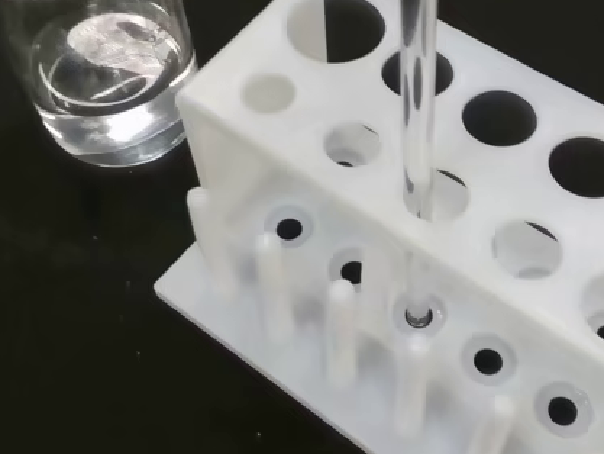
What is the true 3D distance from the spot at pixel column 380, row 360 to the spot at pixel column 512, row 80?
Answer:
10.6 cm
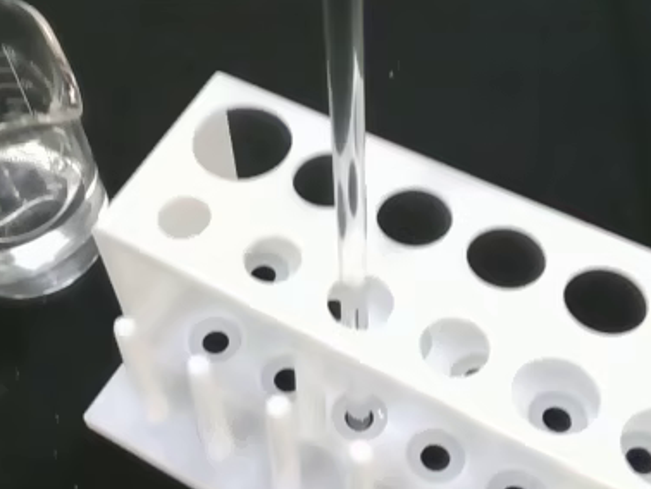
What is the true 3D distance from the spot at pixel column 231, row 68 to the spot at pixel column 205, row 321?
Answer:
12.6 cm
